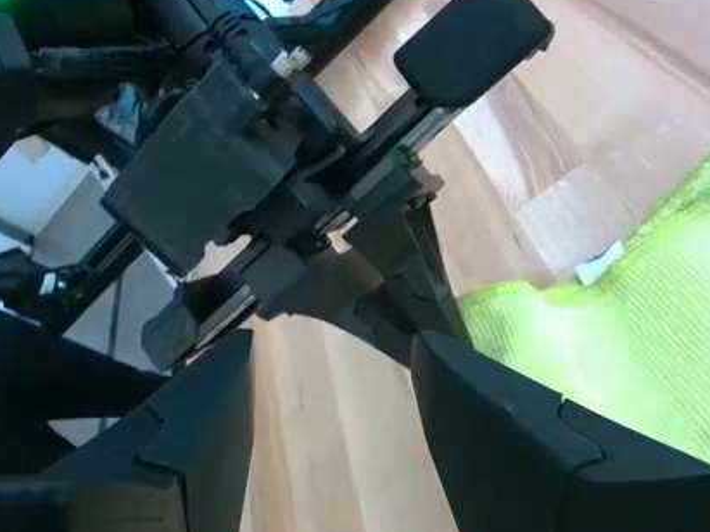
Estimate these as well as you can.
In the gripper's forward direction, the gap from the tips to the small white label at pixel 598,265 measures 13 cm.
The cloth at pixel 695,346 lies roughly 16 cm from the fingertips.
The left/right gap between the gripper fingers and the small white label at pixel 598,265 measures 12 cm right.
